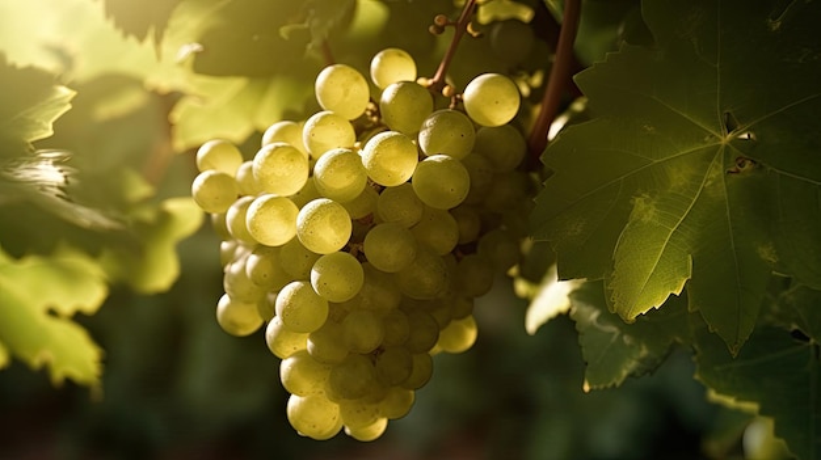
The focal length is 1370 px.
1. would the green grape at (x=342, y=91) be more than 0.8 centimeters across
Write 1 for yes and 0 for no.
1
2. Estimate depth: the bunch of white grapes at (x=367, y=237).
approx. 42.7 centimeters
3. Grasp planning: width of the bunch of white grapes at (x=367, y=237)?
approx. 10.2 centimeters
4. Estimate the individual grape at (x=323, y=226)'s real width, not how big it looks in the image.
approx. 1.7 centimeters
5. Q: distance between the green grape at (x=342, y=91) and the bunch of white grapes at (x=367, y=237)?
approx. 5.4 centimeters
